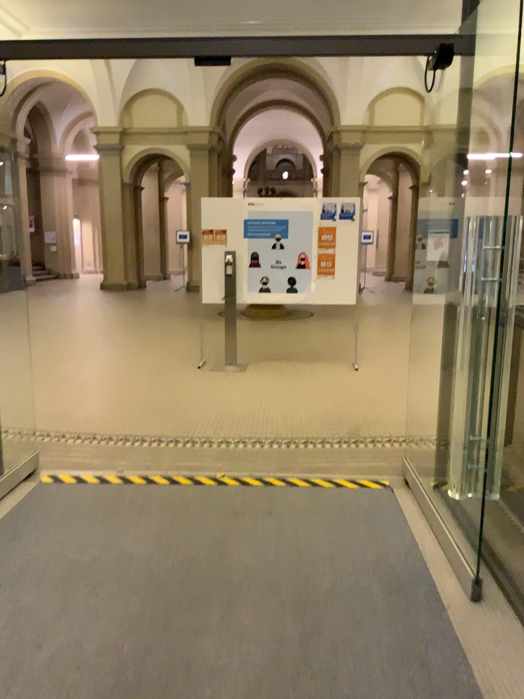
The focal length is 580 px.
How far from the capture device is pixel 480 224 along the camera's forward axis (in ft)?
7.03

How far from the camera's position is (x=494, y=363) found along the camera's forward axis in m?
2.25

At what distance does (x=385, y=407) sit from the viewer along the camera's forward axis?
4992 mm

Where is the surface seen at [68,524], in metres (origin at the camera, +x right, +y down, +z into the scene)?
(-1.00, 0.94, 2.99)

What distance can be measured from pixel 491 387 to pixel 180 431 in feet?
8.97

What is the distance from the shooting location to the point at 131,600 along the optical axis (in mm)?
2344

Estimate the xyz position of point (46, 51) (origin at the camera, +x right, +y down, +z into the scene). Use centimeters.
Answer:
(-115, -156, 311)

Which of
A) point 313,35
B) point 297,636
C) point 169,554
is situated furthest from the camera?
point 313,35

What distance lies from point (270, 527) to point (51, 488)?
136 cm

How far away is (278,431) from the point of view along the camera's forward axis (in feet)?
14.7

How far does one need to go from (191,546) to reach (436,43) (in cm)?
285

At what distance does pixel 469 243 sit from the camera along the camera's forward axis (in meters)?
2.19

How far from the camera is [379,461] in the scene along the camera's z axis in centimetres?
388

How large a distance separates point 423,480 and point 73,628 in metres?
2.18

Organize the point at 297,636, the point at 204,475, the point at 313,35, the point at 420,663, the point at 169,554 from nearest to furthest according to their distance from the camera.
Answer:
1. the point at 420,663
2. the point at 297,636
3. the point at 169,554
4. the point at 313,35
5. the point at 204,475

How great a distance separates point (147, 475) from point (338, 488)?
1.19 meters

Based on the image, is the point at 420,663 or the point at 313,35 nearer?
the point at 420,663

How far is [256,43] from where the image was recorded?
3047 mm

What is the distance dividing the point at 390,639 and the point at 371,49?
2.79 meters

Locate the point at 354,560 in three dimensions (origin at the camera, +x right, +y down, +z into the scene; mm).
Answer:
(432, 1002, 2662)

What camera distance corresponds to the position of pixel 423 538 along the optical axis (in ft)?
9.34
